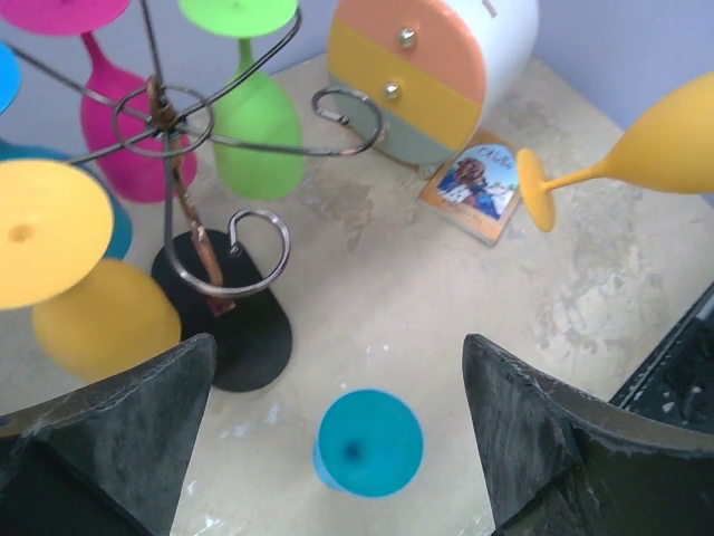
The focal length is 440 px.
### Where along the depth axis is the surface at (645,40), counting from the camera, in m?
0.716 metres

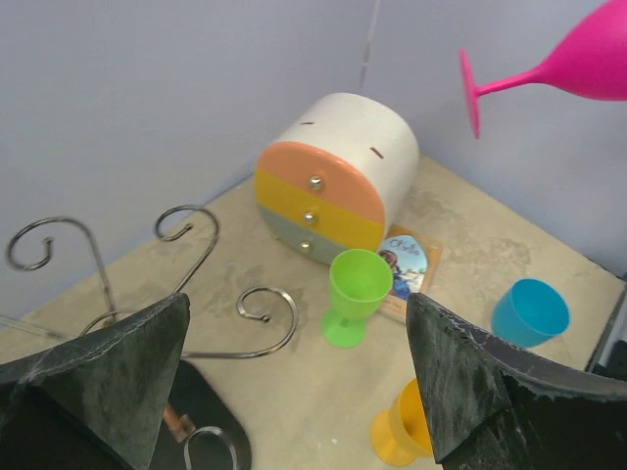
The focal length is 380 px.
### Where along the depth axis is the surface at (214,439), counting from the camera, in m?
0.500 metres

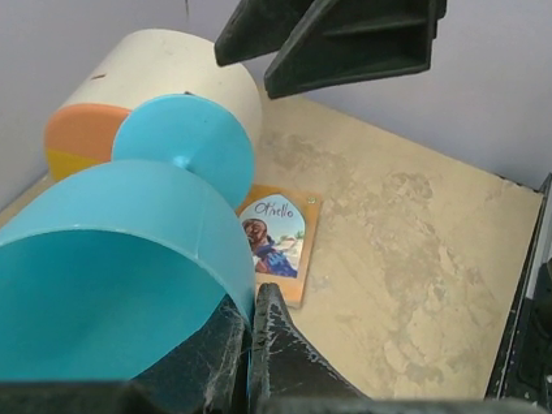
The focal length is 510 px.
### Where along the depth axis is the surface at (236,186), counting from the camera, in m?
0.275 metres

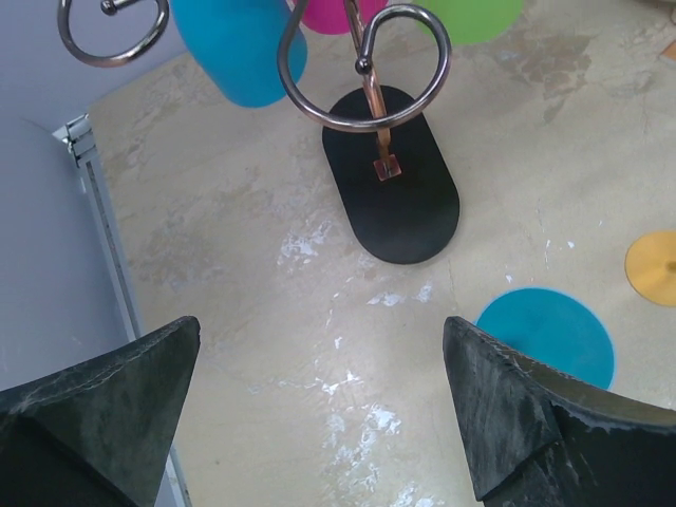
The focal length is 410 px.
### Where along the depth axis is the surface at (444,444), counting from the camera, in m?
0.405 metres

